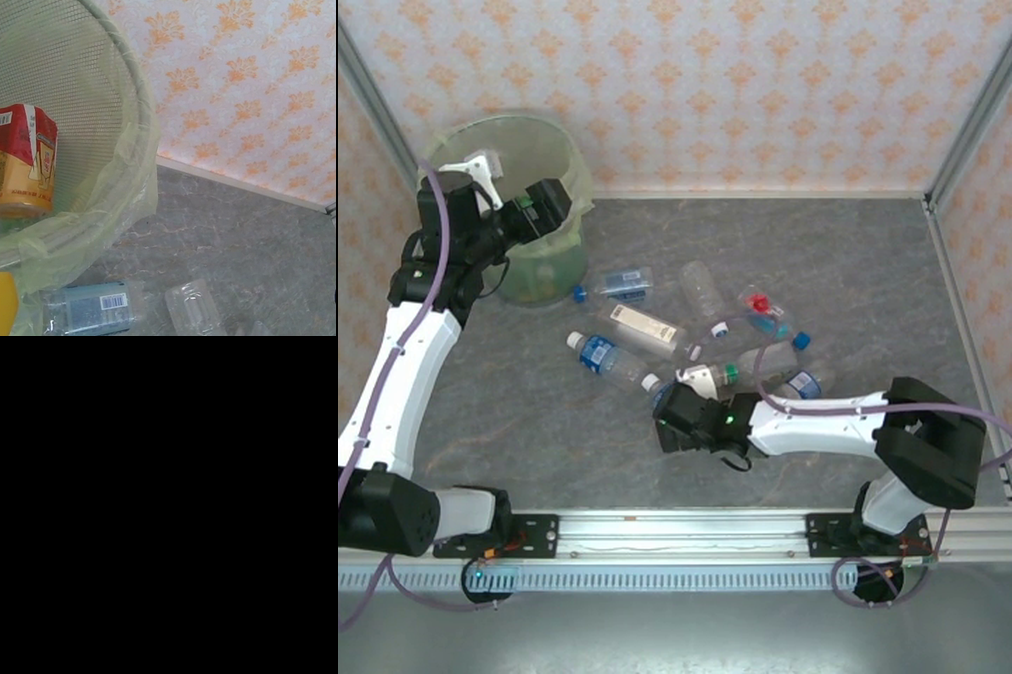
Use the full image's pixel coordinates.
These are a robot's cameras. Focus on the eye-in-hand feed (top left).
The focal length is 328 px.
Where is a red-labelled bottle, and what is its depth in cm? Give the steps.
Position in the image: (17, 161)
Endpoints: (15, 218), (20, 104)
Span in pixels = √((20 - 15)² + (218 - 104)²) = 114 px
True span ≈ 9.6 cm
Distance from the camera = focal length × true span / span in pixels = 328 × 9.6 / 114 = 27.6 cm
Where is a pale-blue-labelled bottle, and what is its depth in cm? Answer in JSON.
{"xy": [87, 310], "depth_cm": 35.2}
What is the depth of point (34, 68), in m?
0.30
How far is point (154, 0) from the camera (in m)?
0.41
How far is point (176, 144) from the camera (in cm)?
64.1
